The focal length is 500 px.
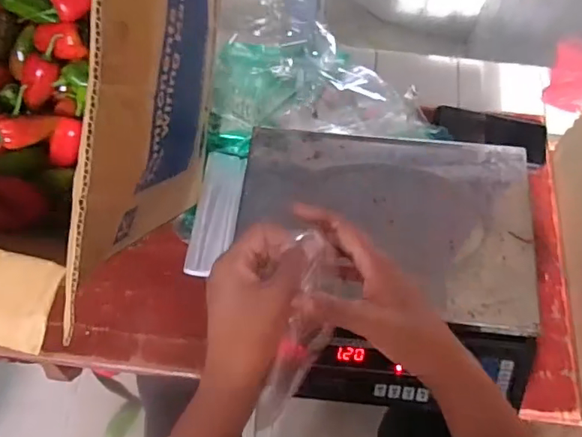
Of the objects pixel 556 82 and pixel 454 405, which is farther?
pixel 556 82

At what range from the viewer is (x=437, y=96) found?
4.094 ft

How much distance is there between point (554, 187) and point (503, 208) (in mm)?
220

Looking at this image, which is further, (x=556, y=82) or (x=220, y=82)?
(x=556, y=82)

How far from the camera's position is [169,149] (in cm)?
52.7

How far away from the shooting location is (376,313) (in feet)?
1.135

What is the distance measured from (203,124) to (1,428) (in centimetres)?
77.3

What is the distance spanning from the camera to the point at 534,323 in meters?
0.529

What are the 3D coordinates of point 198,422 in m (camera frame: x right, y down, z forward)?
(-0.060, 0.133, 0.328)

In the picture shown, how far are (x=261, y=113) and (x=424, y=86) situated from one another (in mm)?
666

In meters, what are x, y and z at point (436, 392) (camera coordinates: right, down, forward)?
(0.105, 0.125, 0.364)

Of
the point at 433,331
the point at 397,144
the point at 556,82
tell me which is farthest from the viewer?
the point at 556,82

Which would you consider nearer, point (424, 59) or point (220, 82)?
point (220, 82)

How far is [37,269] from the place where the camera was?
1.294 feet

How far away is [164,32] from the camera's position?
0.405 m

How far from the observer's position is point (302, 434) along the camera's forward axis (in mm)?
1000

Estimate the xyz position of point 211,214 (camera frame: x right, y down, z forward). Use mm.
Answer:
(-111, -6, 700)

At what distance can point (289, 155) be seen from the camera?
62.3 cm

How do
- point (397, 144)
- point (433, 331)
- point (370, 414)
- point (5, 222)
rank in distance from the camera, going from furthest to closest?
point (370, 414), point (397, 144), point (5, 222), point (433, 331)

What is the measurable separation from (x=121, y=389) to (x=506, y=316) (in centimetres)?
80.1

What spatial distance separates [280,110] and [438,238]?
296 millimetres

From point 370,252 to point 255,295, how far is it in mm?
88

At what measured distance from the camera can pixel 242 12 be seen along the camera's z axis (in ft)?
2.254
